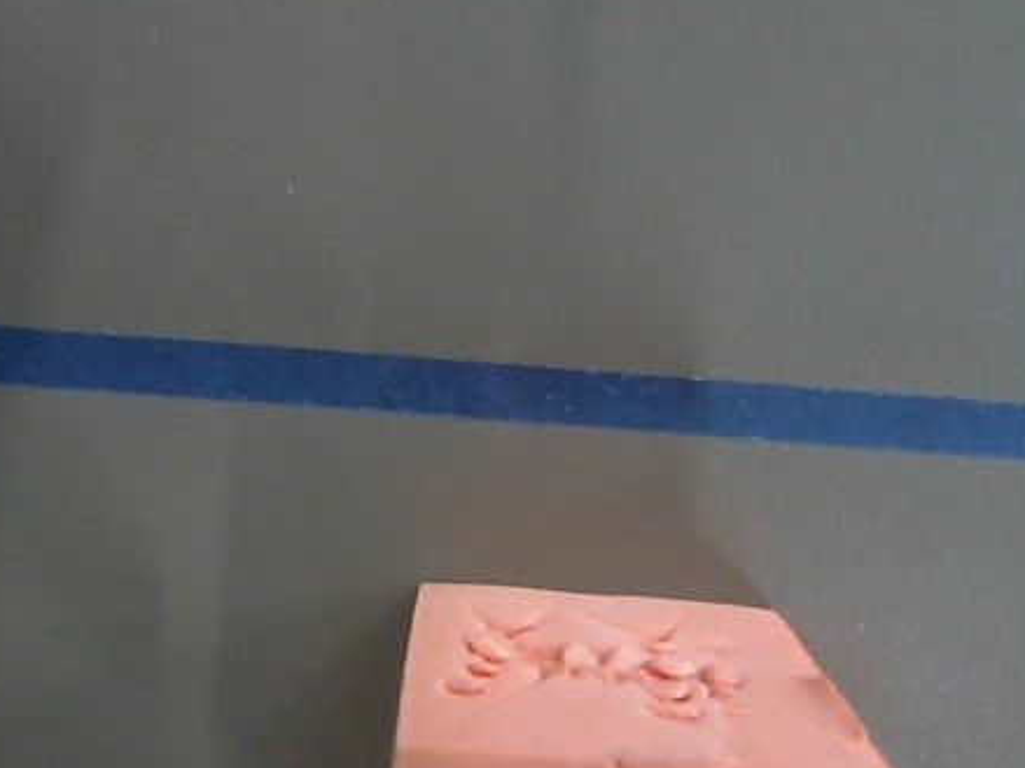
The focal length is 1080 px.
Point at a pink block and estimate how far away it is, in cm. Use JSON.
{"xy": [591, 738], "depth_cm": 13.3}
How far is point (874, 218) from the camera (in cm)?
18.1
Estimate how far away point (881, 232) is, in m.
0.181
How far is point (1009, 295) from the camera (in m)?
0.183
